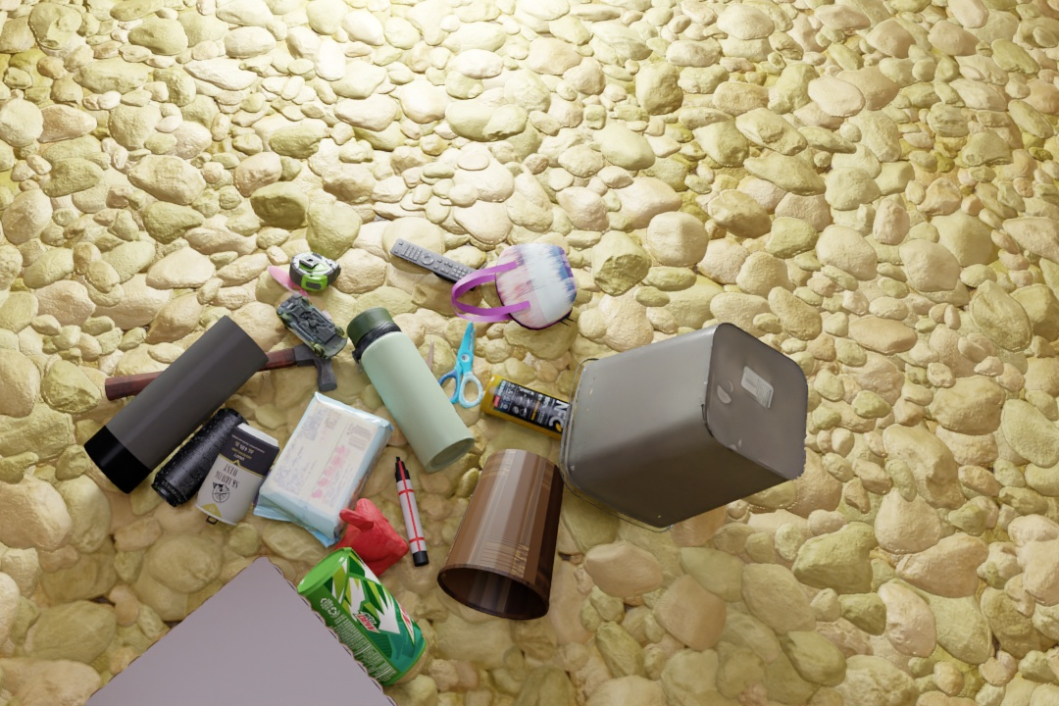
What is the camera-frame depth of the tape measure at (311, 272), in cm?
128.4
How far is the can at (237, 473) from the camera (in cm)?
110.9
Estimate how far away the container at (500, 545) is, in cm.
108.1
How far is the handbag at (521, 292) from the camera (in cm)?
127.3
